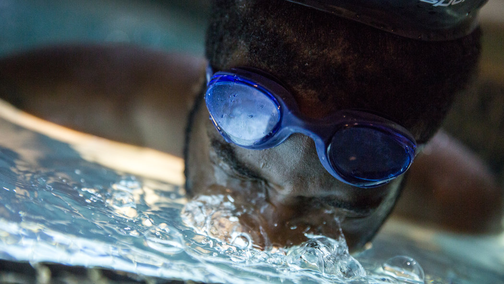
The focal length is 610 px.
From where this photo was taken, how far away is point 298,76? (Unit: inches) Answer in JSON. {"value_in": 16.8}
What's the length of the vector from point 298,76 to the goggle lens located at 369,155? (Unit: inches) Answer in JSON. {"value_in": 2.9}
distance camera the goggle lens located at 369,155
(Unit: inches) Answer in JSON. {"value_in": 16.8}
